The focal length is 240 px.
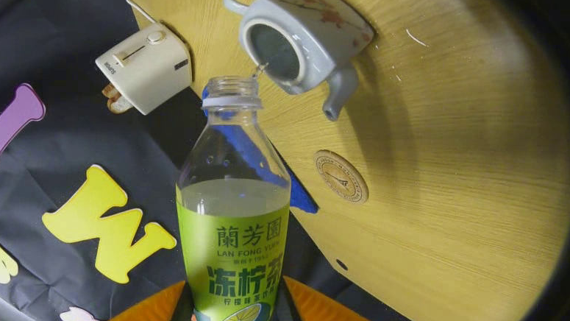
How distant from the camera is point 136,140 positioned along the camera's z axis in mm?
508

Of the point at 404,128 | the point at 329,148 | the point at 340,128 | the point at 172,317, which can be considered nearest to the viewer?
the point at 172,317

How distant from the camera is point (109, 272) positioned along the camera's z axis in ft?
1.566

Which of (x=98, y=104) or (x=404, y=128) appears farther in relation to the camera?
(x=98, y=104)

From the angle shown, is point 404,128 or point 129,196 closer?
point 404,128

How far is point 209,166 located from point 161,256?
0.635 metres

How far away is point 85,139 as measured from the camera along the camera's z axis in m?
0.443

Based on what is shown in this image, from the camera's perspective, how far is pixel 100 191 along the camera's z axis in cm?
46.9

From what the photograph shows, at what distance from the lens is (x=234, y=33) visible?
0.248 m

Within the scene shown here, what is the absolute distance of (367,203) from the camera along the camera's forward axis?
1.036 feet

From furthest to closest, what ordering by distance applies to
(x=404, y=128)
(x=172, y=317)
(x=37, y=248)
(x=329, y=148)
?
(x=37, y=248) > (x=329, y=148) > (x=404, y=128) > (x=172, y=317)

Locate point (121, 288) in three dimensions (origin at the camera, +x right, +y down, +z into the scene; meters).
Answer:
(-0.500, 0.463, 0.505)

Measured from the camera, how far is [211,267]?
0.093 m

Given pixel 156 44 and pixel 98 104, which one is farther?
pixel 98 104

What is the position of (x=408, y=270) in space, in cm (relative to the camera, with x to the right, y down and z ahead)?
(22.6, 19.7, 32.3)

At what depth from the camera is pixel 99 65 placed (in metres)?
0.276

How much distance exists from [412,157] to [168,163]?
54.3cm

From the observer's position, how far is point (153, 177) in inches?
20.94

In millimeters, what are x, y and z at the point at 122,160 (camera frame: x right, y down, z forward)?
(-408, -12, 495)

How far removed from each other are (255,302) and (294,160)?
324 millimetres

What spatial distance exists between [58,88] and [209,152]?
68.2 cm

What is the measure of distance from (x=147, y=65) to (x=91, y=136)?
0.322 metres

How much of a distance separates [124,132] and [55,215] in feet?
1.167
